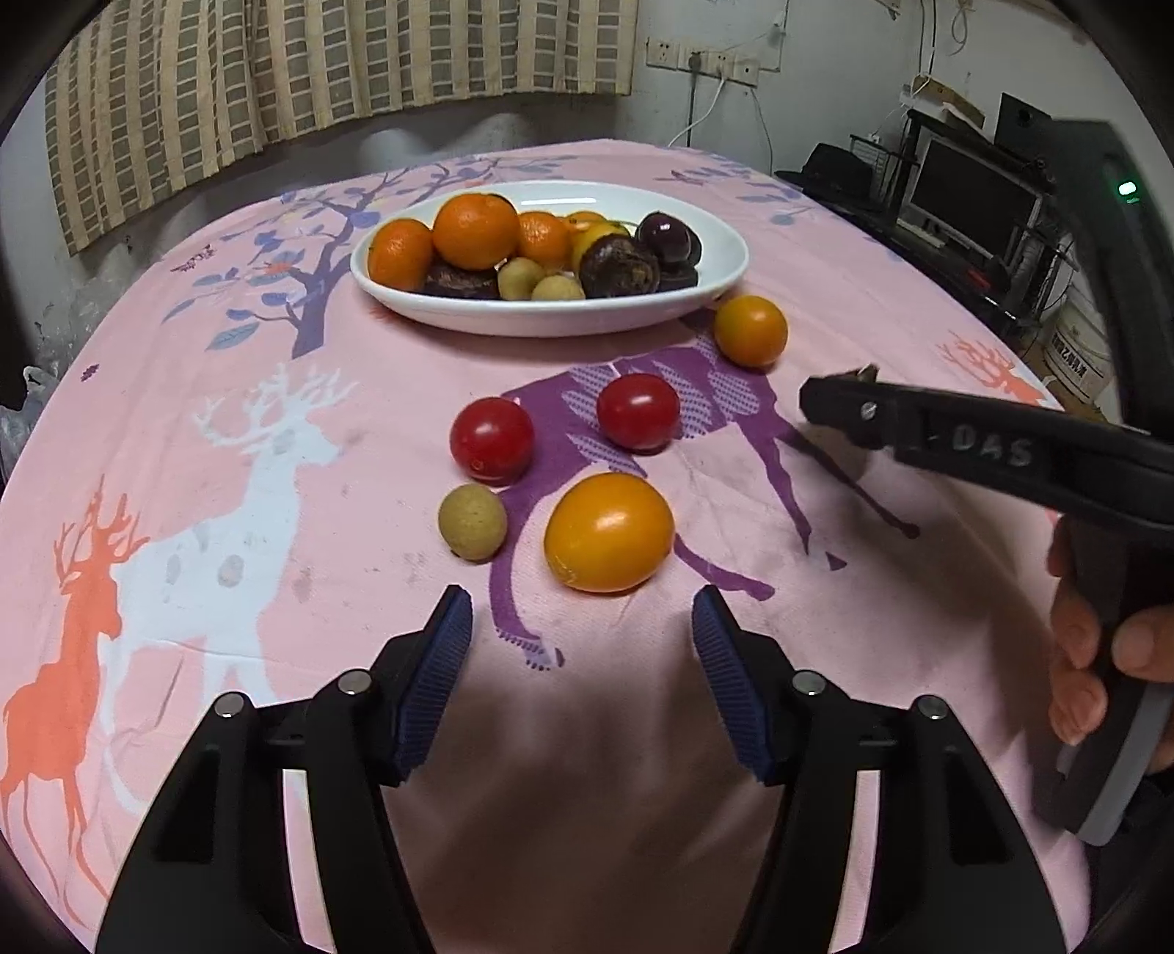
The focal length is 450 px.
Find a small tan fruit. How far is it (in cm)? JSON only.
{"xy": [471, 521], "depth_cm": 13.5}
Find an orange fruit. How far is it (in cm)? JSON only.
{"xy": [608, 531], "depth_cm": 12.3}
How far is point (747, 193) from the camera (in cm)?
44.1
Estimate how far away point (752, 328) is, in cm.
19.9
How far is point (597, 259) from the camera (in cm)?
19.9
